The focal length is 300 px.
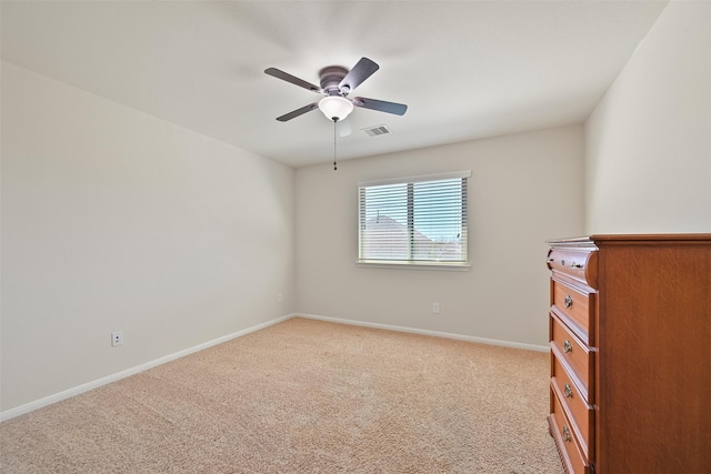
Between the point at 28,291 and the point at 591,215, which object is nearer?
the point at 28,291

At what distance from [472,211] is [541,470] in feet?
8.36

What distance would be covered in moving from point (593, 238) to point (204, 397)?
2613 mm

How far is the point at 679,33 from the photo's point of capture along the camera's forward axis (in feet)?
4.75

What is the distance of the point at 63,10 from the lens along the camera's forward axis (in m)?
1.56

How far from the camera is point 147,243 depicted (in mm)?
2859

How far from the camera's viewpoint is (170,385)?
247 cm

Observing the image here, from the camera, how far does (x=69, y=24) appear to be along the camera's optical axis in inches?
65.8

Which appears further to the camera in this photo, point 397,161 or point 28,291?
point 397,161

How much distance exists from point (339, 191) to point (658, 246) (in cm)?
373

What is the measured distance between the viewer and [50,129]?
2.24 metres

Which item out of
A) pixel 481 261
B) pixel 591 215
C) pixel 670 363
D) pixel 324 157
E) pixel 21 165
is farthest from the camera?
pixel 324 157

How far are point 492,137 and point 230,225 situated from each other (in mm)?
3280

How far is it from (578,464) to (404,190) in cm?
316

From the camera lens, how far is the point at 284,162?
14.8ft

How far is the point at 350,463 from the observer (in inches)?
62.6

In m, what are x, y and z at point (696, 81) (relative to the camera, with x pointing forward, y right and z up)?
(1.34, 1.52, 0.69)

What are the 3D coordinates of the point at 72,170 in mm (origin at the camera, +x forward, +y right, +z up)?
(2361, -2221, 524)

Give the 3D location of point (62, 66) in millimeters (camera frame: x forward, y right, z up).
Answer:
(2055, -2001, 1169)

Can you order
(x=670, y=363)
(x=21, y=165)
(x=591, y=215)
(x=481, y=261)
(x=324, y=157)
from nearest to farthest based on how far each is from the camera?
(x=670, y=363), (x=21, y=165), (x=591, y=215), (x=481, y=261), (x=324, y=157)

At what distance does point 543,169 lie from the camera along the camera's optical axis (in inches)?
126

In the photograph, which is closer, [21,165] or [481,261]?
[21,165]

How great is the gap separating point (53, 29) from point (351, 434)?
9.58ft
